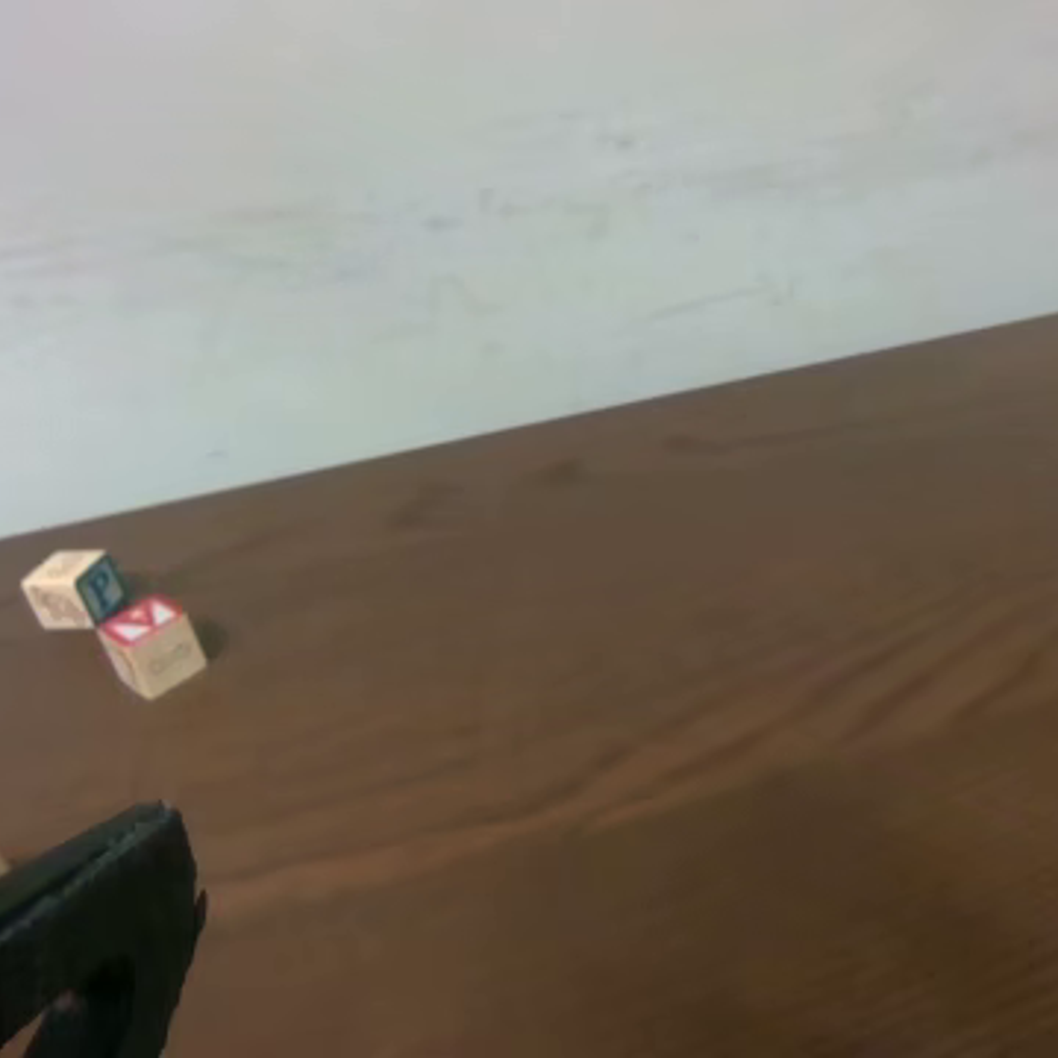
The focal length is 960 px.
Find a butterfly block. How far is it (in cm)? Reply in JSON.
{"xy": [154, 645], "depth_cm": 41.9}
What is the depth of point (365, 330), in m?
0.592
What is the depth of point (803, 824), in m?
0.324
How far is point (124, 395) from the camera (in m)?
0.578
